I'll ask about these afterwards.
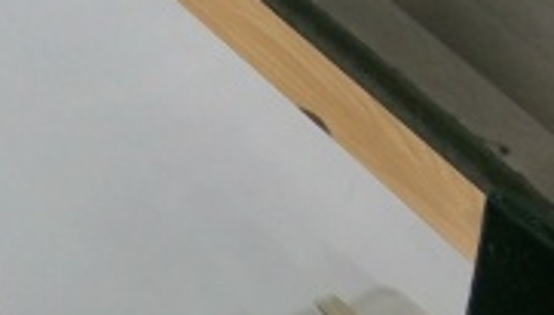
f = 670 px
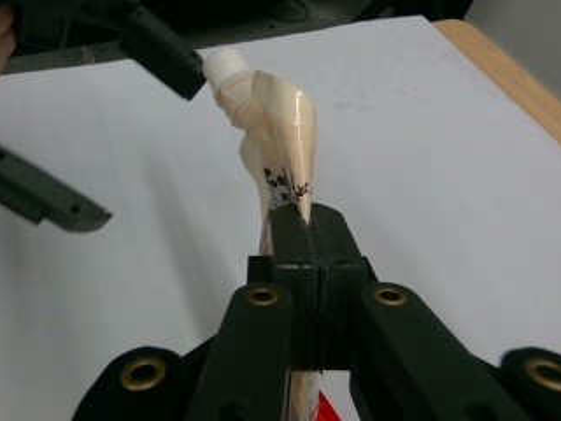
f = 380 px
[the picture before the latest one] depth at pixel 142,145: 41.8 centimeters
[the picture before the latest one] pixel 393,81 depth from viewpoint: 155.6 centimeters
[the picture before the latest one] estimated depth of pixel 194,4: 53.8 centimeters
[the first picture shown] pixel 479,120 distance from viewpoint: 160.3 centimeters
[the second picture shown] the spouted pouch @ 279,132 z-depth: 10.5 centimeters
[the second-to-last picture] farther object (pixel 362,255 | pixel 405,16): pixel 405,16
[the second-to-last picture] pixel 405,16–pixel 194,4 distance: 124.4 centimeters
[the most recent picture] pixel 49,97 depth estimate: 33.2 centimeters
